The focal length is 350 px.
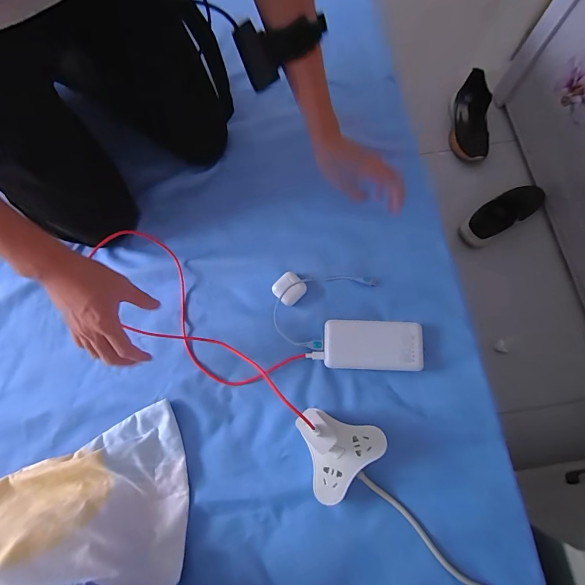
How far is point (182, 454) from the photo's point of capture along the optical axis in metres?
0.469

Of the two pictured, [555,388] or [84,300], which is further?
[555,388]

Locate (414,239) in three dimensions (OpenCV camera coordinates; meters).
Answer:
(0.186, -0.081, 0.529)

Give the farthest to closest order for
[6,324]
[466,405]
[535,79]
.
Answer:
[535,79], [6,324], [466,405]

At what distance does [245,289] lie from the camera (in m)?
0.543

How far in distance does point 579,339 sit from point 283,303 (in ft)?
3.211

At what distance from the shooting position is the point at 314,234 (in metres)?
0.552

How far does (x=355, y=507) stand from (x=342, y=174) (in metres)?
0.436

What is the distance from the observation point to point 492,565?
1.390 feet

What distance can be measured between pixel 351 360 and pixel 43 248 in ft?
1.309

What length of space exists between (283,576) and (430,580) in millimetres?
176

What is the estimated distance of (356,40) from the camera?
680 millimetres

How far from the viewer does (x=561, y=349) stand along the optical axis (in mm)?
1049

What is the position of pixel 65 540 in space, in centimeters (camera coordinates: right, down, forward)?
(-25.0, 27.3, 38.0)

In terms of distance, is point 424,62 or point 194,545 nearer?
point 194,545

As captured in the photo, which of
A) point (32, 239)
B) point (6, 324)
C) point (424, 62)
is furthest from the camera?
point (424, 62)

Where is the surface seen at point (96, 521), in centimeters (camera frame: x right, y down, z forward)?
(-23.0, 26.8, 40.5)

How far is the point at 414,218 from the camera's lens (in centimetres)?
53.0

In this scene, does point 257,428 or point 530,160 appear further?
point 530,160

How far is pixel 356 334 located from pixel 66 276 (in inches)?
14.68

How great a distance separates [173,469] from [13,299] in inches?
14.58

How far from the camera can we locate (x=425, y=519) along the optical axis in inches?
17.25

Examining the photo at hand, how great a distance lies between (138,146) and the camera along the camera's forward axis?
0.562 m
